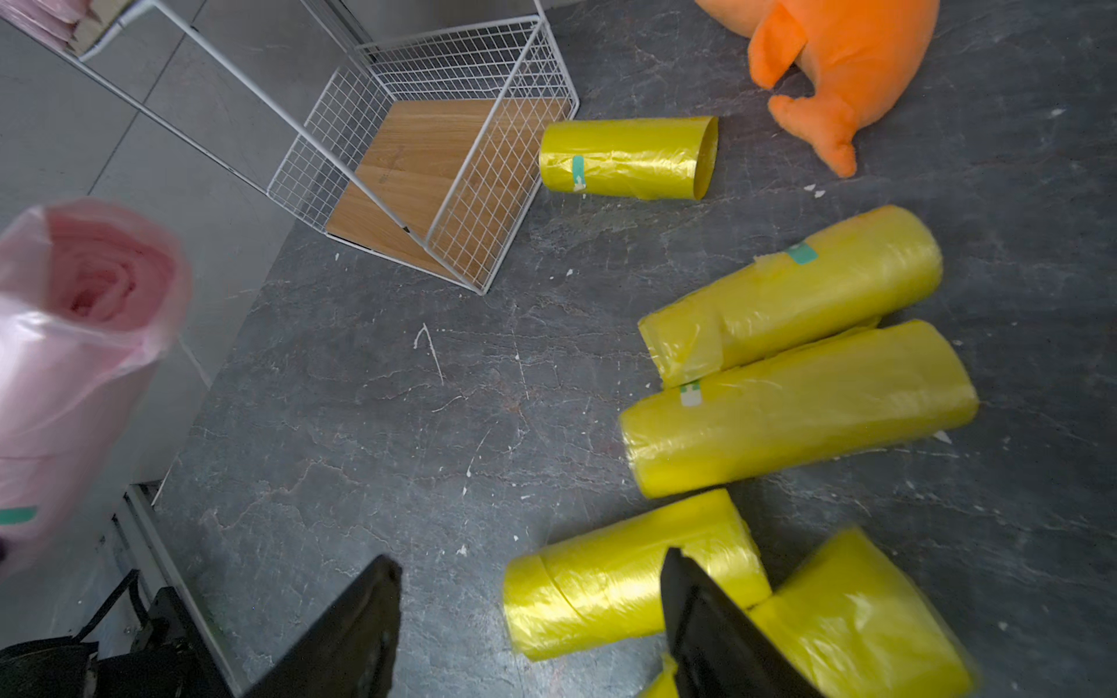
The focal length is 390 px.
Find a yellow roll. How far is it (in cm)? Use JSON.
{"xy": [867, 265], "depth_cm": 18.6}
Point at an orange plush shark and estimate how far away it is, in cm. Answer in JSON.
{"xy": [855, 45], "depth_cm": 22.4}
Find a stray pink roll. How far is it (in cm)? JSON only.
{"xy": [95, 270], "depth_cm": 11.0}
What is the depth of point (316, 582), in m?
0.341
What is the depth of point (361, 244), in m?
0.459
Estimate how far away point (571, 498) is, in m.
0.264
